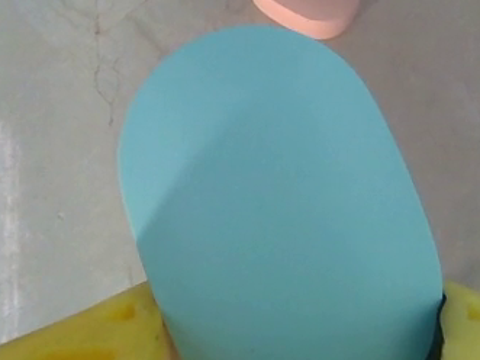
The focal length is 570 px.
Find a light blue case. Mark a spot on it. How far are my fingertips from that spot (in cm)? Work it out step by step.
Where the fingertips would meet: at (299, 318), depth ≈ 9.3 cm
Light blue case: at (286, 246), depth ≈ 7.9 cm
Forward = object depth - fingertip depth = 7.9 - 9.3 = -1.4 cm
Right of the fingertips ≈ -0.2 cm
Down from the fingertips ≈ -1.5 cm
Straight-line distance = √(forward² + right² + down²) = √((-1.4)² + (-0.2)² + (-1.5)²) = 2.1 cm
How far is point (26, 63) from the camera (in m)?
0.284
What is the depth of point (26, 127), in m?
0.272
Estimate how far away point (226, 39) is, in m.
0.085
